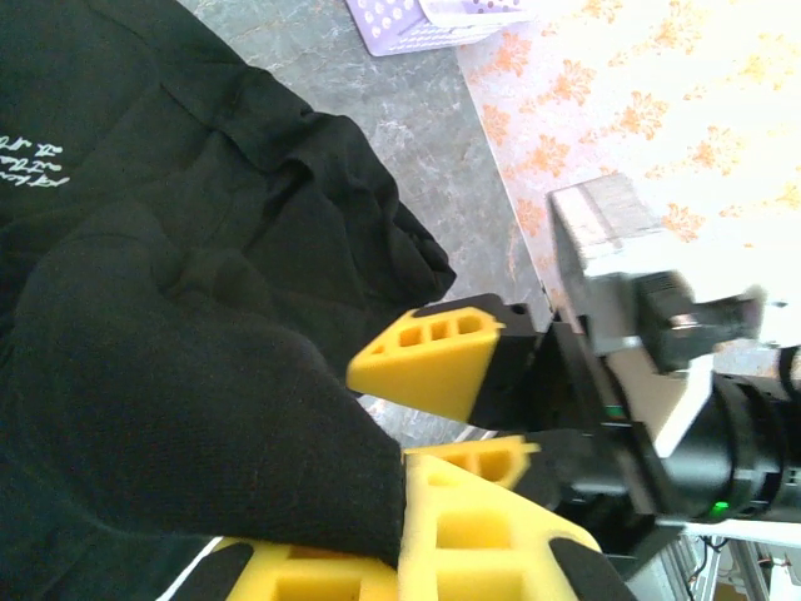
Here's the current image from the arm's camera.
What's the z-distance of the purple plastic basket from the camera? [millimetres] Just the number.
466
